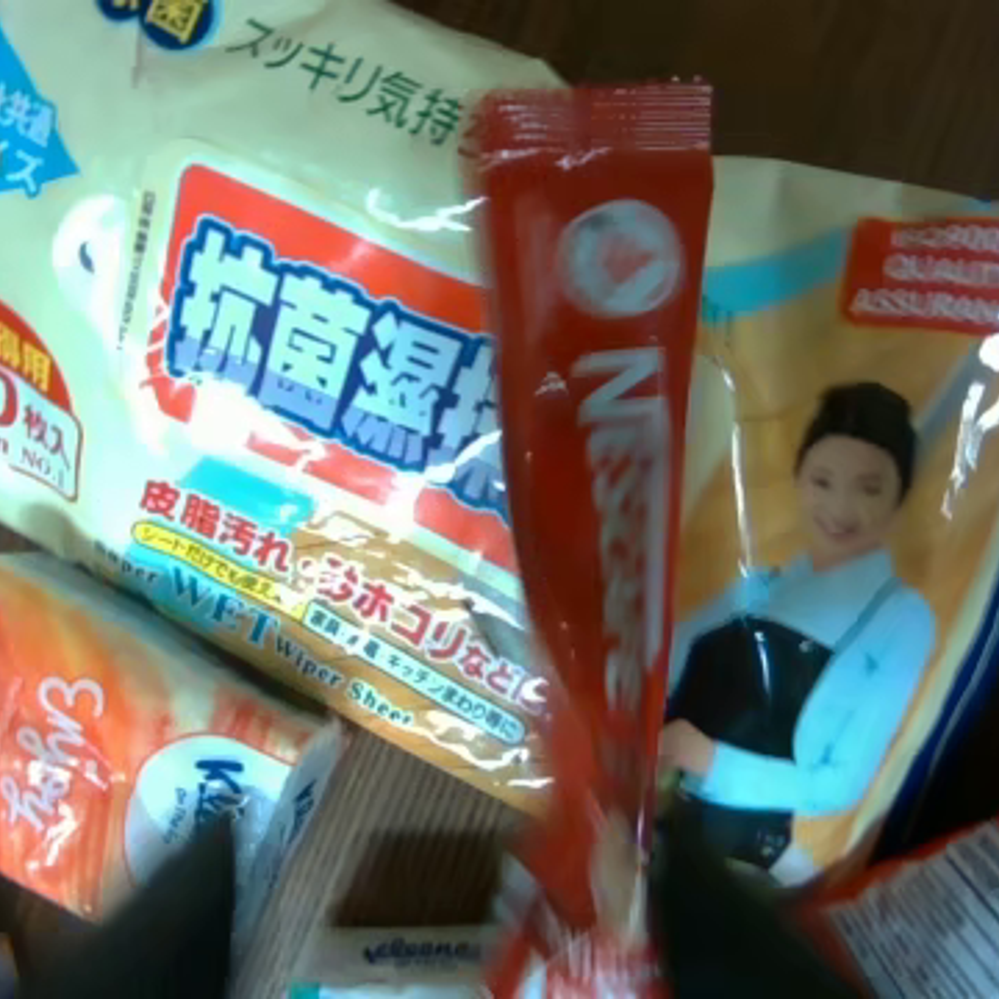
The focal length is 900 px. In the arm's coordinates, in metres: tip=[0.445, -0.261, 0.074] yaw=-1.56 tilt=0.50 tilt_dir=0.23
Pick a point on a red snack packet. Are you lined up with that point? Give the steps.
Red snack packet: at (589, 154)
Where the gripper would land: (491, 717)
Error right in the image ≈ 0.015 m
Error up in the image ≈ 0.075 m
Image right, in the arm's axes = (cos(yaw), sin(yaw)) = (cos(-1.56), sin(-1.56)) = (0.011, -1.000)
Image up, in the arm's axes = (-sin(yaw), cos(yaw)) = (1.000, 0.011)
Move = error right × image right + error up × image up = 0.015 × (0.011, -1.000) + 0.075 × (1.000, 0.011) = (0.075, -0.014) m
Goal = tip + move = (0.445, -0.261) + (0.075, -0.014) = (0.520, -0.275) m
Length of the move = √(0.075² + (-0.014)²) = 0.076 m
Lined up (within 0.02 m)? 0.076 ≥ 0.02, so no
